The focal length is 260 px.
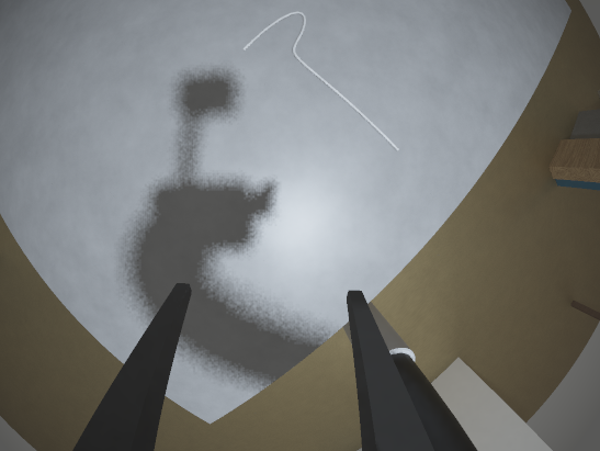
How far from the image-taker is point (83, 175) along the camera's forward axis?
299mm

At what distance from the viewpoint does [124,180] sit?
310 millimetres

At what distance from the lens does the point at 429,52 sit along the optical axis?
33.0 cm

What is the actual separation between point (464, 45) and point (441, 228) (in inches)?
38.33

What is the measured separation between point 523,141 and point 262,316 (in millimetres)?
1753

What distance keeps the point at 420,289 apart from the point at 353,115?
111.8cm

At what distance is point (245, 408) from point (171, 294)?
150.2cm

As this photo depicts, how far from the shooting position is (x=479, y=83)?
0.35 meters

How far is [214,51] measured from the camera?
0.30m

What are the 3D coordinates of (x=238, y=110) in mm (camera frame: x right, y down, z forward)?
(-79, -150, 316)

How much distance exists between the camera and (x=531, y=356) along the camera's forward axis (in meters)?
1.55

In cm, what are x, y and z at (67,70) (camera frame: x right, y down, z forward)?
(-38.1, -25.5, 26.0)

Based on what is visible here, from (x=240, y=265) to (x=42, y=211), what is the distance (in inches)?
14.38

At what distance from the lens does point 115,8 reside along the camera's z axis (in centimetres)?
25.2

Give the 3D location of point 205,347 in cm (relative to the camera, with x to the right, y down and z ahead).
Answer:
(-14.7, 19.2, 36.8)

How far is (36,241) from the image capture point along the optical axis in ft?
0.98

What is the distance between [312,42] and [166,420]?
191.2 centimetres

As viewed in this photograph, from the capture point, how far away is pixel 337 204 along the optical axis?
35.4cm
